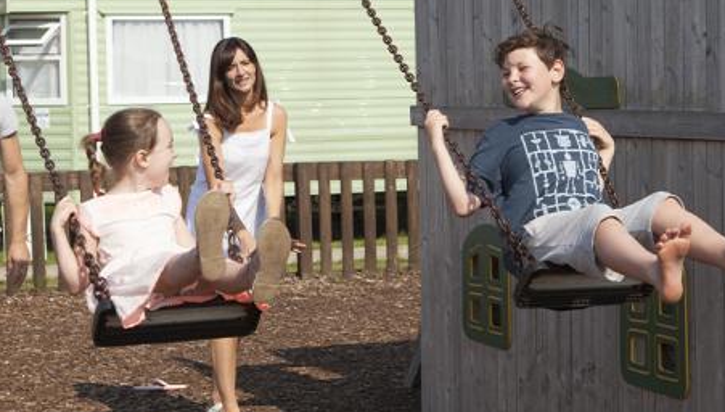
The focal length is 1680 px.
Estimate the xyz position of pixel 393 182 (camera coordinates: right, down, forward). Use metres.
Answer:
(0.31, -0.23, 16.95)

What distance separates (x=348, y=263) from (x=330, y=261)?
19cm

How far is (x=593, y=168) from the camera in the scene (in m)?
6.13

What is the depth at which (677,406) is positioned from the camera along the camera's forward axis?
7105 millimetres

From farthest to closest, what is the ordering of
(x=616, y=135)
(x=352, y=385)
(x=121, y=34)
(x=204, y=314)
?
(x=121, y=34), (x=352, y=385), (x=616, y=135), (x=204, y=314)

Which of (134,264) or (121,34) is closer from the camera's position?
(134,264)

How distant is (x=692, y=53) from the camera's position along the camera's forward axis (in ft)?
22.7

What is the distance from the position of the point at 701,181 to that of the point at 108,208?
2.43 metres

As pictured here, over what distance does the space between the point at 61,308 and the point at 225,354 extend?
6174 millimetres

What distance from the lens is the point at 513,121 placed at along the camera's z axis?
6208 millimetres

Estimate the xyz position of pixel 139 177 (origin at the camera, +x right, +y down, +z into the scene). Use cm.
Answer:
(-83, -10, 629)

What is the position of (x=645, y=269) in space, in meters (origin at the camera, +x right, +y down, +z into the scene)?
(0.90, 0.20, 5.33)

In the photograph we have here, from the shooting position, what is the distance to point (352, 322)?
1403cm

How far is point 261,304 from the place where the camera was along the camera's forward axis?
19.1 ft

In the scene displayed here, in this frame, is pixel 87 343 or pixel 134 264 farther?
pixel 87 343

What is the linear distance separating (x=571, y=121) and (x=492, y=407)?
10.0 ft

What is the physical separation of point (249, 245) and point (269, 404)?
4.69 meters

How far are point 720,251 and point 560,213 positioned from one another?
0.82 metres

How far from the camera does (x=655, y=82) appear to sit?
7.23 meters

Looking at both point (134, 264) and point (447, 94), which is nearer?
point (134, 264)

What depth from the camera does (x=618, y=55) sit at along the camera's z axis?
755 cm

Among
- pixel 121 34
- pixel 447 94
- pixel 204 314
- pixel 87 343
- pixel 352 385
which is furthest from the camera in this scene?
pixel 121 34

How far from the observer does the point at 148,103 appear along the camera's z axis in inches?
853
